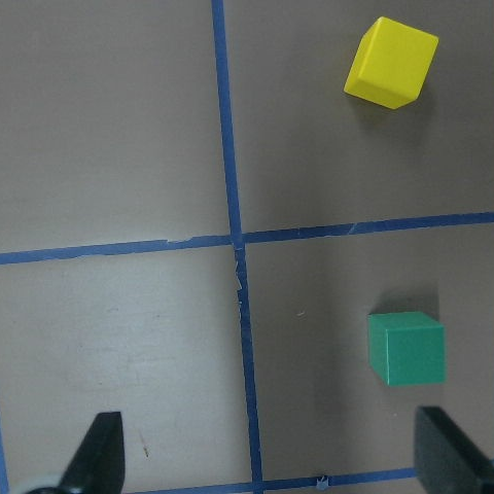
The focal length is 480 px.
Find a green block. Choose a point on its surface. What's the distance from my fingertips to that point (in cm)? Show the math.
Where the fingertips would meet: at (265, 420), depth: about 16.0 cm
Green block: at (407, 340), depth: about 38.9 cm
Ahead = object depth - fingertip depth = 38.9 - 16.0 = 22.9 cm
Right of the fingertips: about 13.3 cm
Down from the fingertips: about 1.7 cm
Straight-line distance = sqrt(ahead^2 + right^2 + down^2) = sqrt(22.9^2 + 13.3^2 + 1.7^2) = 26.5 cm
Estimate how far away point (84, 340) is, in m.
0.436
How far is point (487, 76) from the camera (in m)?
0.415
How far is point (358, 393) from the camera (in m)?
0.447
